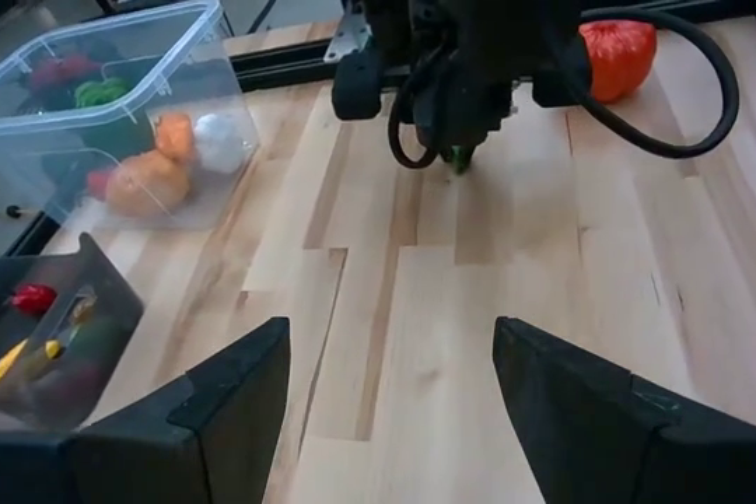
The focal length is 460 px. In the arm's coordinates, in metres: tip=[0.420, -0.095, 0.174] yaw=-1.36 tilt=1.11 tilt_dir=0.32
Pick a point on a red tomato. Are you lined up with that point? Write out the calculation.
Red tomato: at (620, 41)
Spot straight below the gripper: below the picture
Error right in the picture ≈ 0.194 m
Error up in the picture ≈ 0.327 m
Picture right, in the arm's axes = (cos(yaw), sin(yaw)) = (cos(-1.36), sin(-1.36)) = (0.209, -0.978)
Picture up, in the arm's axes = (-sin(yaw), cos(yaw)) = (0.978, 0.209)
Move = error right * picture right + error up * picture up = 0.194 * (0.209, -0.978) + 0.327 * (0.978, 0.209) = (0.360, -0.121) m
New position = tip + move = (0.420, -0.095) + (0.360, -0.121) = (0.780, -0.216) m
Length of the move = sqrt(0.360^2 + (-0.121)^2) = 0.380 m
Lined up (within 0.02 m)? 0.380 >= 0.02, so no
